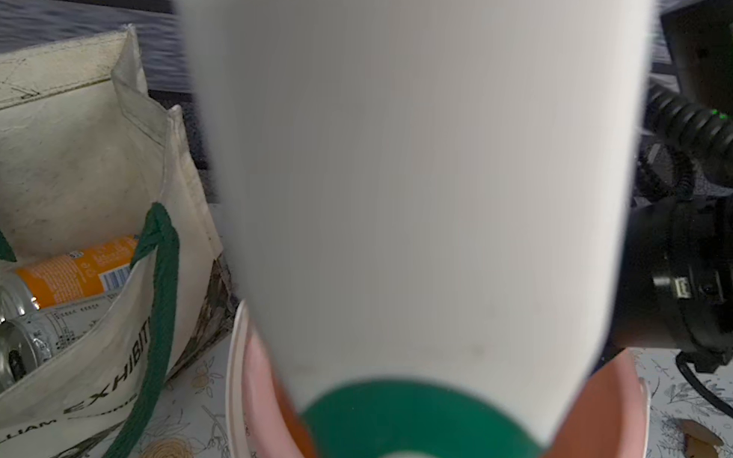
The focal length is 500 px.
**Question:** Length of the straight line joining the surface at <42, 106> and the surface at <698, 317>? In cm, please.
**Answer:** Around 39.0 cm

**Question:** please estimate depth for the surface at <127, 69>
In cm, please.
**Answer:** Around 36.2 cm

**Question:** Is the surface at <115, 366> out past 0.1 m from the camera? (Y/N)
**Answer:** Y

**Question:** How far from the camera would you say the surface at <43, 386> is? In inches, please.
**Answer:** Around 9.4 in

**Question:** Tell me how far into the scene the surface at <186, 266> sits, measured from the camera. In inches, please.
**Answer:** Around 14.4 in

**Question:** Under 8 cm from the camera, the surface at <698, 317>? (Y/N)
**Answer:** N

